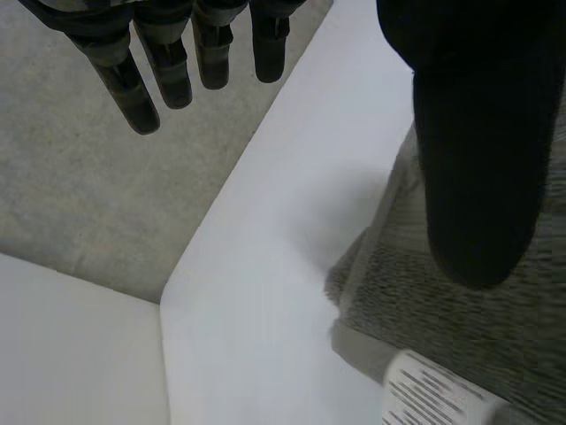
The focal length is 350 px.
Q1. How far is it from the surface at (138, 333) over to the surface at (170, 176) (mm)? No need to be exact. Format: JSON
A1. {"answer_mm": 238}

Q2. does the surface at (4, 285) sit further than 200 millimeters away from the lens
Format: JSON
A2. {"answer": true}

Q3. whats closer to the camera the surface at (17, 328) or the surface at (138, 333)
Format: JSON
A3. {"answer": "surface at (17, 328)"}

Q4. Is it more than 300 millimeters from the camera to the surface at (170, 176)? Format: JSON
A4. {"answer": true}

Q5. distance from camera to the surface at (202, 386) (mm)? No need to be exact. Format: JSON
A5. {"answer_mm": 348}

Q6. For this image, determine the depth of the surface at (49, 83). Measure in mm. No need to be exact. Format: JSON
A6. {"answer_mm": 454}

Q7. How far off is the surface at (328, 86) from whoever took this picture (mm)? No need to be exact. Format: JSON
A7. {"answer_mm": 422}

